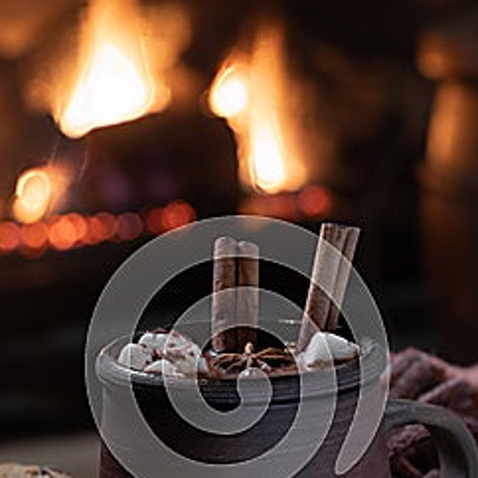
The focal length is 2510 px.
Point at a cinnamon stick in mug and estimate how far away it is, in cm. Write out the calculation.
Position in the image: (320, 283)
Edges: (303, 348), (334, 224)
Apparent span = sqrt((334 - 303)^2 + (348 - 224)^2) = 128 px
Actual span ≈ 4.0 cm
Distance = focal length * actual span / apparent span = 2510 * 4.0 / 128 = 78.4 cm
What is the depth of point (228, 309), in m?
0.792
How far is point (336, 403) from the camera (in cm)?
75.7
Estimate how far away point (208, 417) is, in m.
0.749
